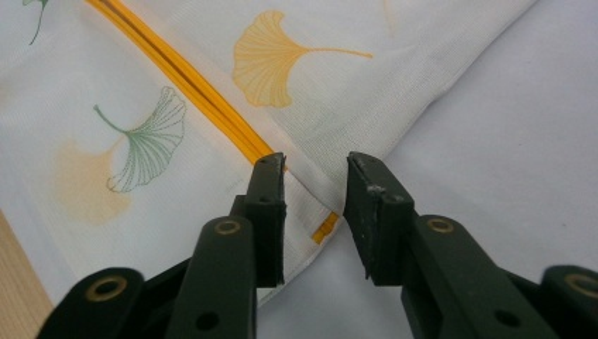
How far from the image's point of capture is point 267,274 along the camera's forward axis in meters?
0.077

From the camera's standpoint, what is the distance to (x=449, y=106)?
0.128m

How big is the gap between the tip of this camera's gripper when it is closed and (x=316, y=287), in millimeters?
38

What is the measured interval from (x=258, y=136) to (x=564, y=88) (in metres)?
0.124

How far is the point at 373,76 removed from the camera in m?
0.124

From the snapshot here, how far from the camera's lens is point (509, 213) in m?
0.110

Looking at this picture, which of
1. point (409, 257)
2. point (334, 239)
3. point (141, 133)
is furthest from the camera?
point (141, 133)

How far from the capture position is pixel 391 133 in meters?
0.116

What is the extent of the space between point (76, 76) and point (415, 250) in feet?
0.637

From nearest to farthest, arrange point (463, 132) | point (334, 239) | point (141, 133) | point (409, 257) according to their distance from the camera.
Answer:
point (409, 257) → point (334, 239) → point (463, 132) → point (141, 133)

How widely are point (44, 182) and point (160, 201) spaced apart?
6.8cm

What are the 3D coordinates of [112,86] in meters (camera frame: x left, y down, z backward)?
(0.100, -0.044, -0.163)

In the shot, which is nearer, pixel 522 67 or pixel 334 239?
pixel 334 239

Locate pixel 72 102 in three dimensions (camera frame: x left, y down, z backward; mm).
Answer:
(121, -36, -163)

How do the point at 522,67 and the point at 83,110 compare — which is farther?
the point at 83,110

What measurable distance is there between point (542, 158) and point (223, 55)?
0.481 feet

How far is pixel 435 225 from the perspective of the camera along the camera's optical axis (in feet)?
0.227

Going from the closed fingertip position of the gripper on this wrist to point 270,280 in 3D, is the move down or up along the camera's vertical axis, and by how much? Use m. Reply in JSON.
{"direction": "down", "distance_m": 0.021}

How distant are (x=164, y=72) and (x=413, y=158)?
129 mm

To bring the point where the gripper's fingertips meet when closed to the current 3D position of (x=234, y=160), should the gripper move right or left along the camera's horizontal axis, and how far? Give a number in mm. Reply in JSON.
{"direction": "left", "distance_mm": 36}

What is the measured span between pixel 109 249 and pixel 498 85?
17.9cm

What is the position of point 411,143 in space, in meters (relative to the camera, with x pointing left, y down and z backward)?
(-0.046, -0.011, -0.126)

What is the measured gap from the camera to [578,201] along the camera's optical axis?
10.7cm

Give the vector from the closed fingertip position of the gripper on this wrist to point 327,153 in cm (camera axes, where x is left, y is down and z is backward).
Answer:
(-0.2, -1.2, -0.2)

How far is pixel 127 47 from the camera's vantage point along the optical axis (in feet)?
0.555

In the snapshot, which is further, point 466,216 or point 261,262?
point 466,216

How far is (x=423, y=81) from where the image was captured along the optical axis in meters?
0.131
